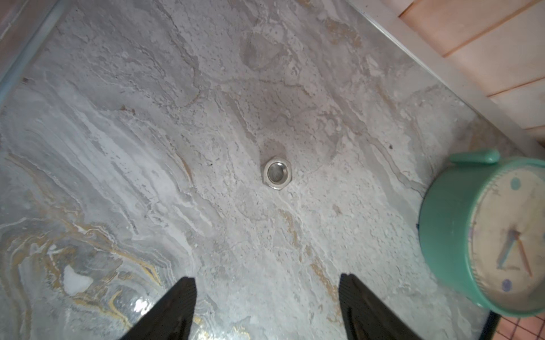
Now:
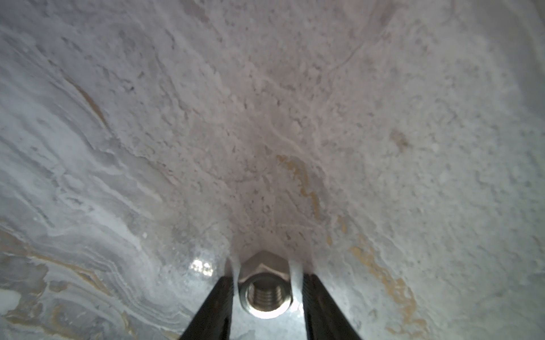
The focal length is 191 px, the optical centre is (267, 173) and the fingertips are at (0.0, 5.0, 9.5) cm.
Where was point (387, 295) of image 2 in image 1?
[328, 296]
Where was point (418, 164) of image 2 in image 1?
[344, 222]
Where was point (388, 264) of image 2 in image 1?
[329, 276]
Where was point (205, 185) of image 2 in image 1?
[239, 220]
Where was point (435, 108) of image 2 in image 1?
[352, 197]
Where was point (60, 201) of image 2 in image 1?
[148, 218]
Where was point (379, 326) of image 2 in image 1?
[323, 316]
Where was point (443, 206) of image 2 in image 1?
[356, 245]
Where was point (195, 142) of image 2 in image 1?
[238, 196]
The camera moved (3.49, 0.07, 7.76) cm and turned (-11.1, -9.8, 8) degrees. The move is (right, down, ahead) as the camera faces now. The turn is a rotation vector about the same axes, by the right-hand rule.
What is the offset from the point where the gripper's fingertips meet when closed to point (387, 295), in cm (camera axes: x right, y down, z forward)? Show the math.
Match in image 1: (328, 296)
Lens distortion: small, but non-square pixels can throw off triangulation
Depth ≈ 9.6 cm
Right of the camera ≈ 6.1 cm
Down from the camera ≈ 5.8 cm
From the fingertips = (right, down, depth) − fingertips = (6.1, 5.8, 9.6) − (0.0, 5.0, 9.5) = (6.1, 0.8, 0.1) cm
Between the fingers? no
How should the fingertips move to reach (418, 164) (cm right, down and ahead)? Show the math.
Match in image 1: (344, 222)
Lens distortion: small
Corrected for the turn = (344, 222) rotated by (11.1, 9.8, -8) degrees = (387, 173)
Shift in x = 387 − 418 = -31 px
Pixels from centre = 387 − 267 = 120 px
Depth = (focal length × move right − pixels from centre × move ahead) ÷ shift = (191 × 3.49 − 120 × 7.76) ÷ (-31) = (666.59 − 931.2) ÷ (-31) = -264.61 ÷ (-31) = 8.5 cm
Right of the camera = (x − centre x) × depth ÷ focal length = (418 − 267) × 8.5 ÷ 191 = 6.7 cm
Down from the camera = (y − centre y) × depth ÷ focal length = (164 − 173) × 8.5 ÷ 191 = -0.4 cm
From the fingertips = (right, down, depth) − fingertips = (6.7, -0.4, 8.5) − (0.0, 5.0, 9.5) = (6.7, -5.4, -1.0) cm
Between the fingers? no
